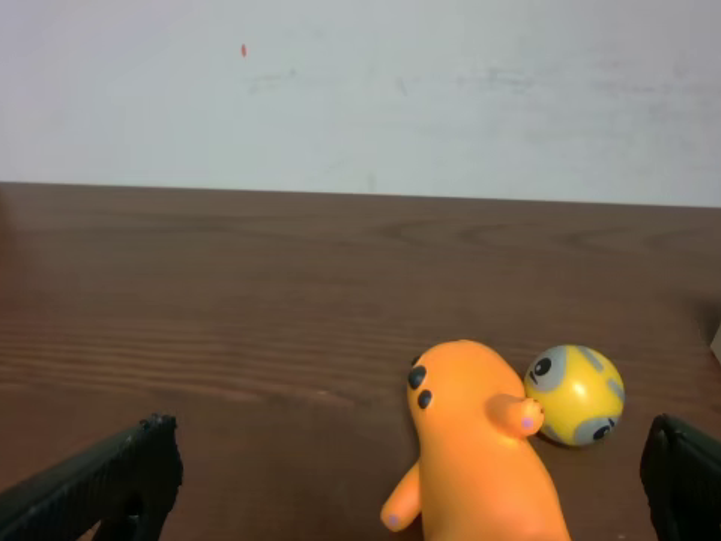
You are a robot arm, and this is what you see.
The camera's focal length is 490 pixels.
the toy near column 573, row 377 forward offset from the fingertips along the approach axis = 0.16 metres.
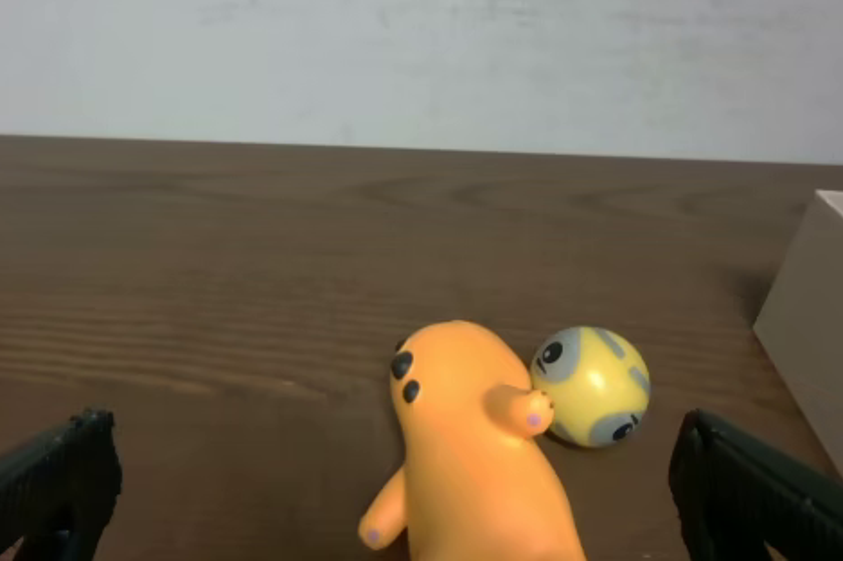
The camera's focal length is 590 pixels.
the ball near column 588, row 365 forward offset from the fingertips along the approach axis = 0.15 metres.
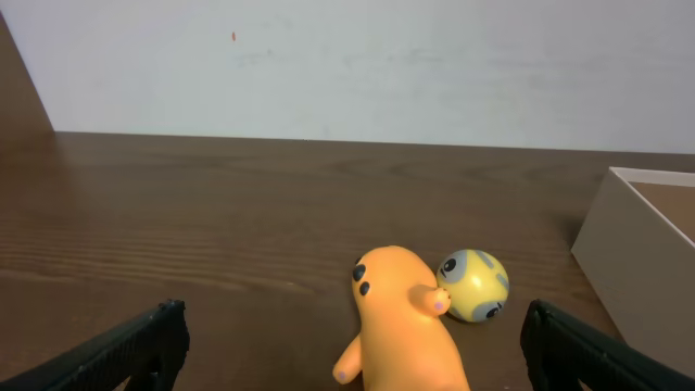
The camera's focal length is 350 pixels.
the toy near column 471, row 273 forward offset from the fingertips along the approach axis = 0.15 metres.
